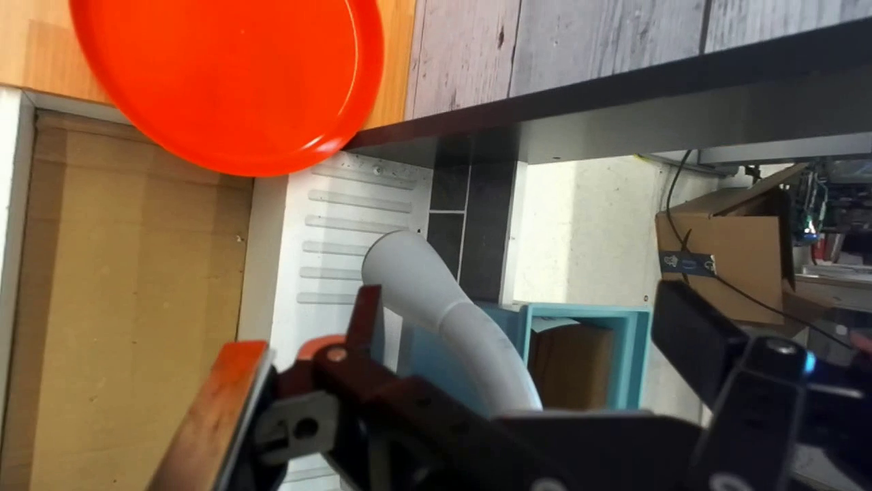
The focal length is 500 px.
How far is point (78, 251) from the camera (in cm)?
35.4
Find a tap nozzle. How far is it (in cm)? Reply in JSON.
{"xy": [437, 300], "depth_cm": 23.4}
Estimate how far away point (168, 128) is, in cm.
29.4
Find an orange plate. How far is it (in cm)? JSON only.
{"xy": [225, 76], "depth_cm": 31.3}
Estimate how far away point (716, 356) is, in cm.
12.1
